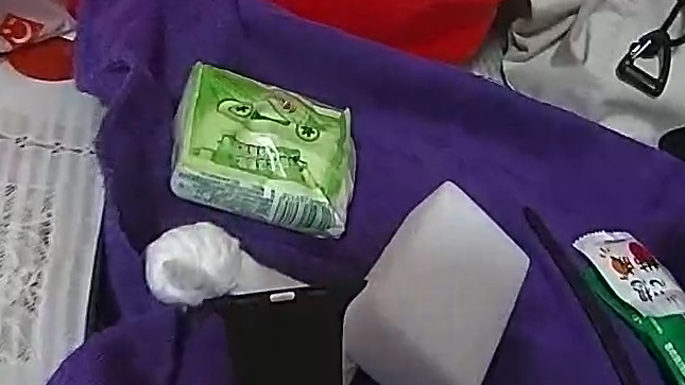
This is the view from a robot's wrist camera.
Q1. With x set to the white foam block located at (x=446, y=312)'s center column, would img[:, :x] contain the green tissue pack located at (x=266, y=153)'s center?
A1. yes

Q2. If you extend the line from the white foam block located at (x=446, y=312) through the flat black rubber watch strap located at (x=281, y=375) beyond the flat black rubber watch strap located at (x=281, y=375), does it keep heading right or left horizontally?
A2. left

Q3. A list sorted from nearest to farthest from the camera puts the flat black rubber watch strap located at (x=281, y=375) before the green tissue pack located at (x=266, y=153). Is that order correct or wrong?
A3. correct

